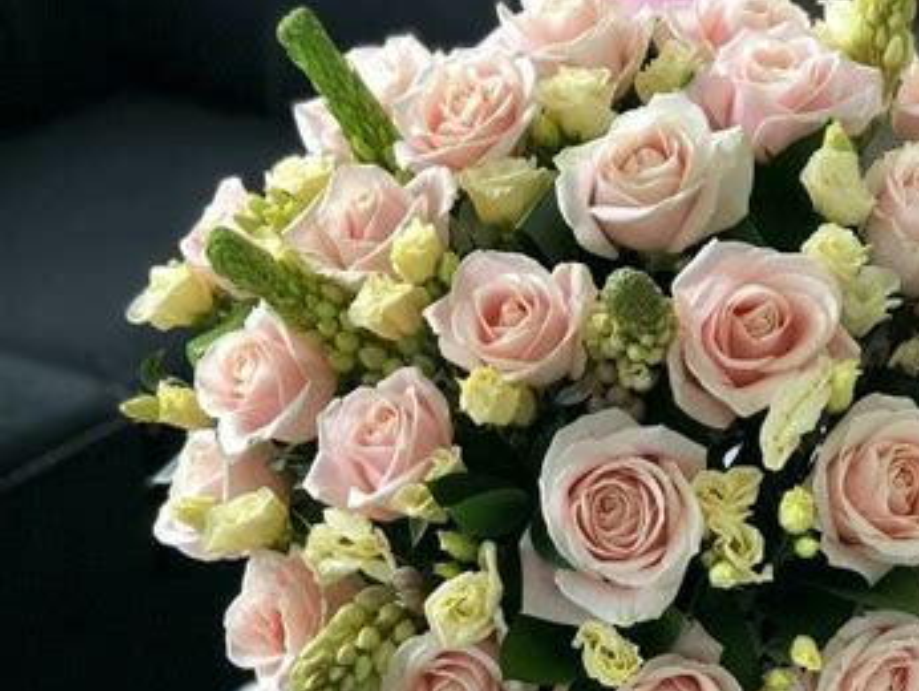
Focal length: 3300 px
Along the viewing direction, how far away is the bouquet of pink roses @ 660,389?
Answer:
It's 121 centimeters away.
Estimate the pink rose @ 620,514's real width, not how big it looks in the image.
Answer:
5 centimeters wide.
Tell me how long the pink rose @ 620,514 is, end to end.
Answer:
Looks like 8 centimeters.
